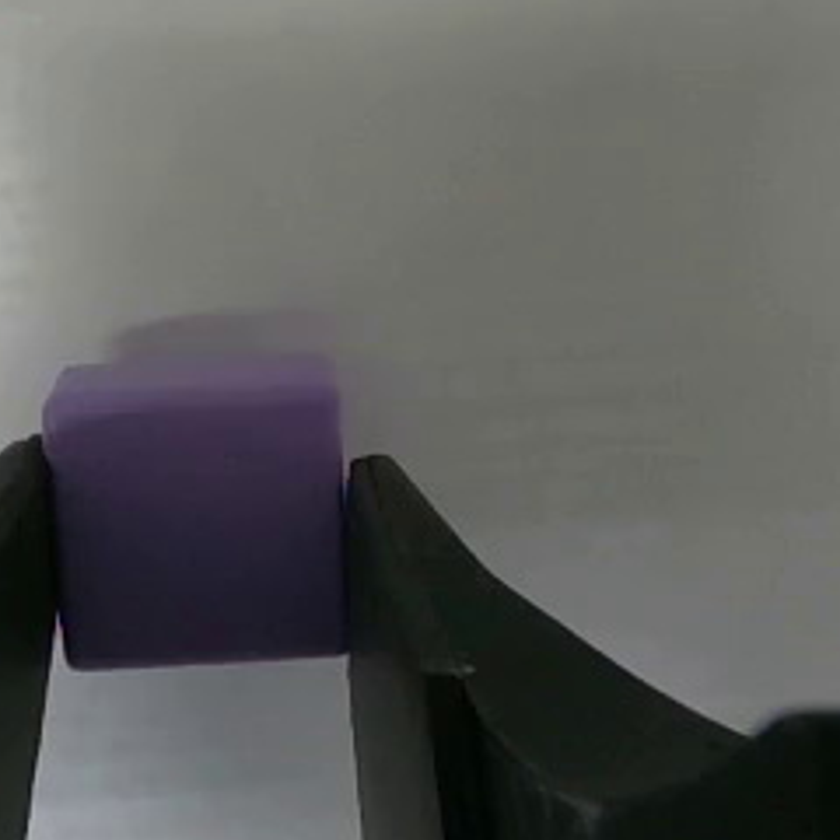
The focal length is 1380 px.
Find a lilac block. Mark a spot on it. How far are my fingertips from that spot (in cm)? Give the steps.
Where the fingertips would meet: pixel (201, 481), depth ≈ 14.9 cm
Lilac block: pixel (197, 470), depth ≈ 13.7 cm
Ahead = object depth − fingertip depth = 13.7 − 14.9 = -1.2 cm
Right of the fingertips ≈ 0.0 cm
Down from the fingertips ≈ -0.3 cm
Total distance = √(ahead² + right² + down²) = √((-1.2)² + 0.0² + (-0.3)²) = 1.2 cm
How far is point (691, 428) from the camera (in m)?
0.160
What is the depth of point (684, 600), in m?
0.164
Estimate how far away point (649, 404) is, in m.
0.159
